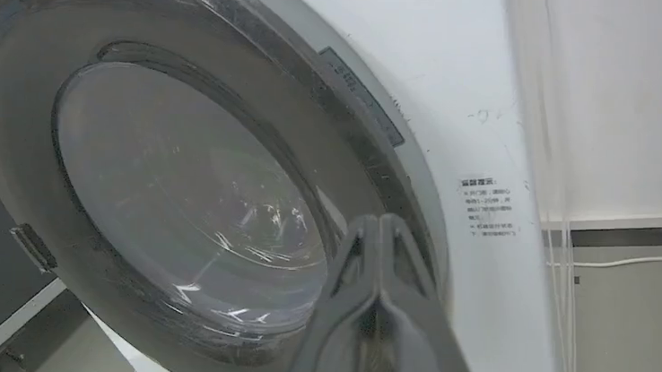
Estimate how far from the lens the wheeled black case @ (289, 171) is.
No wheeled black case visible.
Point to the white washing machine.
(442, 18)
